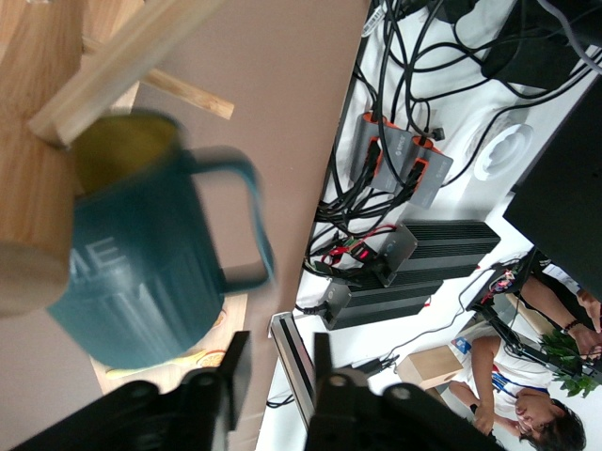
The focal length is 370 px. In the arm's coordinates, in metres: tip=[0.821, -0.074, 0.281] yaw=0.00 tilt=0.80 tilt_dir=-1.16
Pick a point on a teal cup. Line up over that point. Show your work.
Teal cup: at (149, 287)
Spot straight below the gripper: (245, 276)
Error right in the image ~ -0.041 m
Error up in the image ~ 0.044 m, after correcting for the viewing angle (in raw pixels, the point is below the landing spot)
Image right, in the arm's axes = (cos(yaw), sin(yaw)) = (cos(0.00), sin(0.00)) = (1.000, 0.000)
Image up, in the arm's axes = (-sin(yaw), cos(yaw)) = (0.000, 1.000)
Move = error right * image right + error up * image up = -0.041 * (1.000, 0.000) + 0.044 * (0.000, 1.000) = (-0.041, 0.044) m
Target = tip + move = (0.821, -0.074) + (-0.041, 0.044) = (0.780, -0.030) m
Distance to move = sqrt((-0.041)**2 + 0.044**2) = 0.060 m
Already lined up (within 0.02 m)? 0.060 >= 0.02, so no
